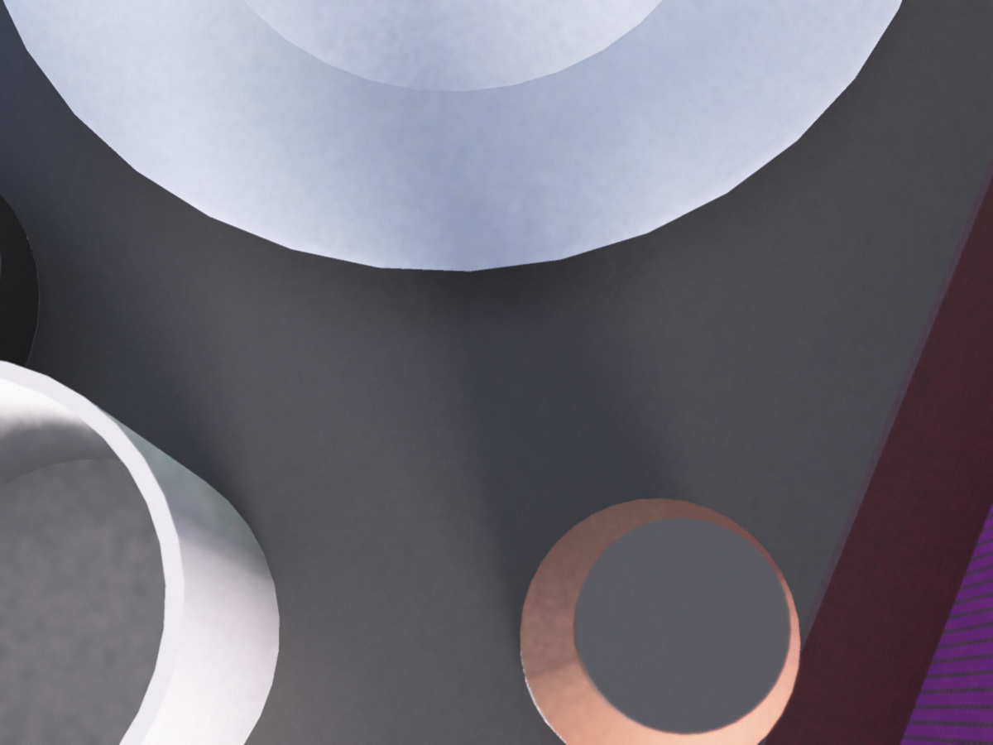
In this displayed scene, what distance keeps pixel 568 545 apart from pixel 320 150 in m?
0.139

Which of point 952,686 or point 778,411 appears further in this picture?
point 952,686

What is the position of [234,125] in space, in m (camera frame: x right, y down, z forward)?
(-0.061, -0.058, 0.342)

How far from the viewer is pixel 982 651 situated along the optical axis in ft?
3.044

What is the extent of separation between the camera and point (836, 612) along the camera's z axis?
1049 mm

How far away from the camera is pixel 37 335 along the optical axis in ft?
1.135

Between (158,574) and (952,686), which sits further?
(952,686)

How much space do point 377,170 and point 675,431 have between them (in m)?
0.091

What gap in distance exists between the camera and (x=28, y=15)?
34.3 centimetres

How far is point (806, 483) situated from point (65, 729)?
174 millimetres

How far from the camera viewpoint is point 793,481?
1.097ft

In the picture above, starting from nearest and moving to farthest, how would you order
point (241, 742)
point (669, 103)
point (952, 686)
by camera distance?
point (241, 742)
point (669, 103)
point (952, 686)

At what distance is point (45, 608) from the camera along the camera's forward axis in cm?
32.8

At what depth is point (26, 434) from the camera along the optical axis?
0.995 feet

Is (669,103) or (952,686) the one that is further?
(952,686)

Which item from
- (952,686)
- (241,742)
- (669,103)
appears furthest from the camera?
(952,686)

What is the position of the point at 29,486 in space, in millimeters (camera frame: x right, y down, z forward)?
(-106, 26, 334)

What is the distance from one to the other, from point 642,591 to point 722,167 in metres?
0.151

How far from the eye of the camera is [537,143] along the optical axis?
1.124ft

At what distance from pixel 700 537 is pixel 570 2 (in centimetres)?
18.8

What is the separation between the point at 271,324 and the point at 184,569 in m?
0.112

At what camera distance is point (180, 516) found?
0.251 meters

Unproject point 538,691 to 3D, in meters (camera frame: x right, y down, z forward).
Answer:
(0.007, 0.052, 0.238)
